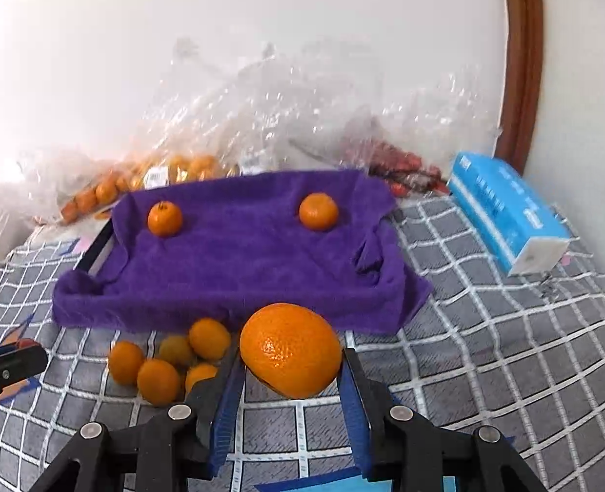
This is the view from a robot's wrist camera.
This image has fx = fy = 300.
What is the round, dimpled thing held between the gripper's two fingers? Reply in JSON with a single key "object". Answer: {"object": "orange"}
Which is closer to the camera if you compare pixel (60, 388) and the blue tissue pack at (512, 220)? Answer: I'd say pixel (60, 388).
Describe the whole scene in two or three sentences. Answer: A black two-fingered gripper is holding a piece of fruit above a table covered with a checked cloth. A cloth with two pieces of fruit on it is spread out in the middle, and more fruit lies in a group in front of it. Clear plastic bags with things in them sit along the back by a pale wall, and a box lies on the right.
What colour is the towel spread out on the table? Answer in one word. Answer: Purple
